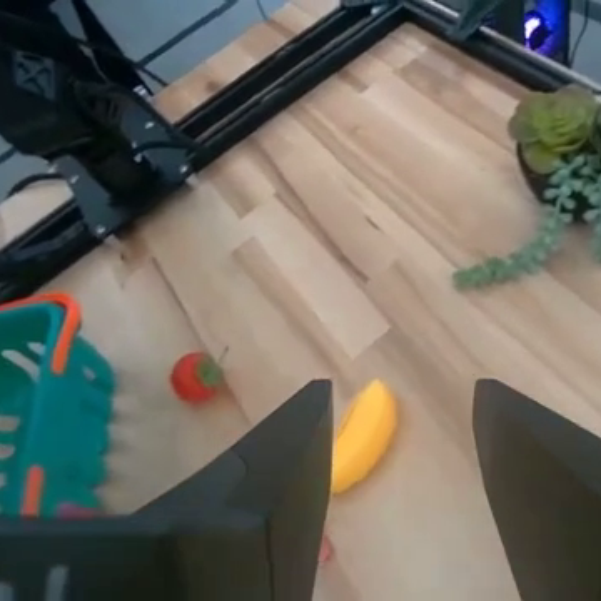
<question>In the horizontal range covered by the banana and the leafy plant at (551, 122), is the leafy plant at the left or right end? Return JSON.</question>
<answer>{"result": "right"}</answer>
<question>To switch this shot from landscape to portrait, suppose you rotate it a quarter turn to the right, clockwise. Would the banana then sit below or above the leafy plant? Return JSON.</question>
<answer>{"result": "above"}</answer>
<question>Sorting the banana and the leafy plant by pixel row counted from the top, smallest first, which ends up first in the list: the banana or the leafy plant? Return JSON.</question>
<answer>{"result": "the leafy plant"}</answer>
